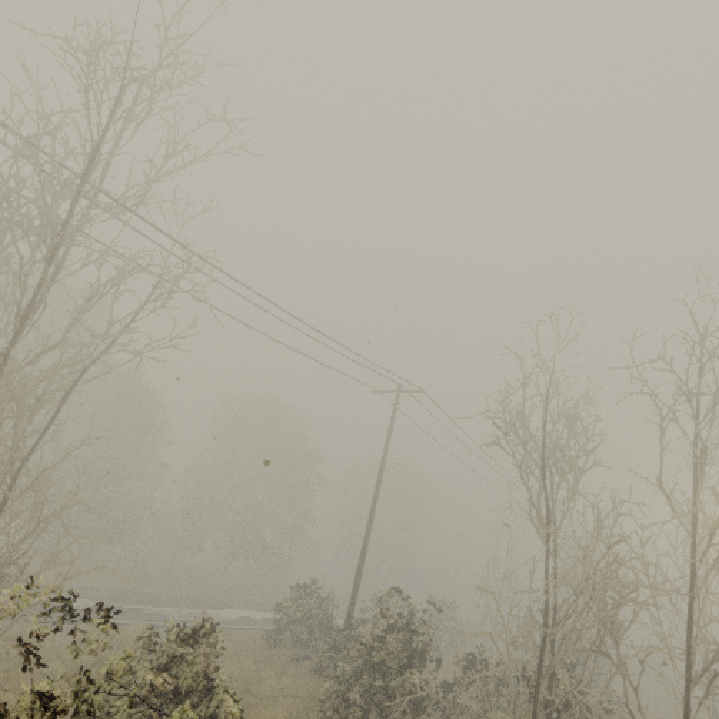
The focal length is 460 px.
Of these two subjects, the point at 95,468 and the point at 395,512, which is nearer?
the point at 95,468

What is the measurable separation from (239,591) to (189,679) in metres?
30.0

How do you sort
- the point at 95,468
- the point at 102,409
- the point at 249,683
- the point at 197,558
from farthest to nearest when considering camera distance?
the point at 197,558 → the point at 95,468 → the point at 102,409 → the point at 249,683

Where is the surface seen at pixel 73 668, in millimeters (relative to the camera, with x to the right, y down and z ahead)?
(-7462, 8081, 12485)

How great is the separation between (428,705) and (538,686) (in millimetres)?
5296

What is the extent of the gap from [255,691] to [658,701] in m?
30.8

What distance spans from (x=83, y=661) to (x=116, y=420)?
21.4 metres

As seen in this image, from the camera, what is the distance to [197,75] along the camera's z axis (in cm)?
1279

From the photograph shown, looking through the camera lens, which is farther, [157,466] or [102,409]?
[157,466]

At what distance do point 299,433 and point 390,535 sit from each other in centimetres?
1580

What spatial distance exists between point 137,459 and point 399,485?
29443mm

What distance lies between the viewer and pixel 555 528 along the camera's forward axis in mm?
11967

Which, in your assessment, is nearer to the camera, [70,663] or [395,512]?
[70,663]

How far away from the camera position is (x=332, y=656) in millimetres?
17026

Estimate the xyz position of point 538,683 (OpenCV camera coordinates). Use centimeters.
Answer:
(349, 633, 913)

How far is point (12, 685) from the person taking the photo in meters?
11.3

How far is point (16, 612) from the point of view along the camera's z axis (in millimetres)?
4030

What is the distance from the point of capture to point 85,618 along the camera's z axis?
4.59 meters

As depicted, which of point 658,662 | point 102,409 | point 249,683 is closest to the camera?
point 249,683
